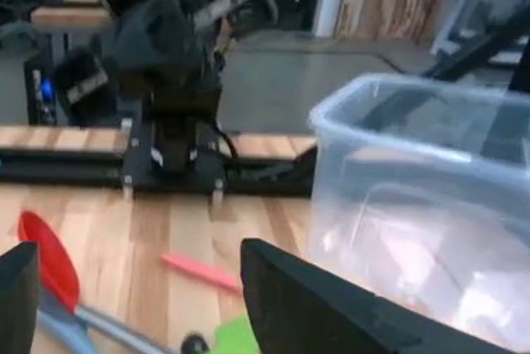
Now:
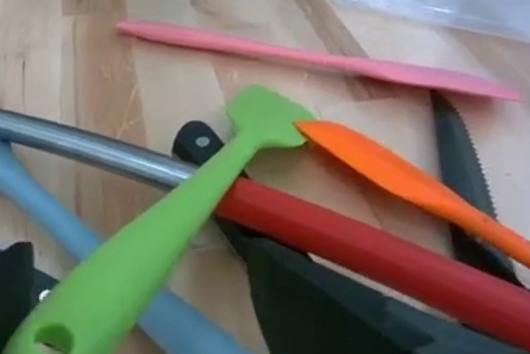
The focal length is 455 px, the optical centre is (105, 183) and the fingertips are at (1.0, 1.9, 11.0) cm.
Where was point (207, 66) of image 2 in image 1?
[214, 294]
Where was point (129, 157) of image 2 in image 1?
[151, 349]
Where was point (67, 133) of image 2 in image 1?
[120, 328]
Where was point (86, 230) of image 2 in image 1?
out of view
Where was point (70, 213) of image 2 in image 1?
out of view
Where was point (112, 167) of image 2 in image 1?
out of view
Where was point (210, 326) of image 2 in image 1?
out of view
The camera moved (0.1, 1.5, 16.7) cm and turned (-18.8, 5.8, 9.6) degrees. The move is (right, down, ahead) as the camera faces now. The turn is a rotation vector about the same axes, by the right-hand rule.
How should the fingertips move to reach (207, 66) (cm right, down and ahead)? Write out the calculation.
Match in image 1: (214, 294)
Lens distortion: small
With the camera's turn undone = (214, 294) rotated by (18.8, -5.8, -9.6) degrees = (168, 127)
Disparity in y = 127 - 66 = 61 px
Pixels from centre = 127 - 183 = -56 px
Depth = (focal length * move down - pixels from centre * move ahead) / disparity = (455 * 1.5 - (-56) * 16.7) / 61 = (682.5 - (-935.2)) / 61 = 1617.7 / 61 = 26.5 cm
Right of the camera = (x - centre x) * depth / focal length = (207 - 105) * 26.5 / 455 = 5.9 cm
Down from the camera = (y - centre y) * depth / focal length = (66 - 183) * 26.5 / 455 = -6.8 cm
Offset = (right, down, depth) - fingertips = (5.9, -6.8, 26.5) - (1.0, 1.9, 11.0) = (4.9, -8.7, 15.5) cm
Between the fingers? no
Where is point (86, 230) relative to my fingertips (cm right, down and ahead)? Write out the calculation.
Match in image 1: out of view, so can't triangulate
Estimated depth ≈ 17.3 cm
Right of the camera = (x - centre x) * depth / focal length = (86 - 105) * 17.3 / 455 = -0.7 cm
Down from the camera = (y - centre y) * depth / focal length = (230 - 183) * 17.3 / 455 = 1.8 cm
Offset = (right, down, depth) - fingertips = (-0.7, 1.8, 17.3) - (1.0, 1.9, 11.0) = (-1.7, -0.1, 6.3) cm
Between the fingers? no
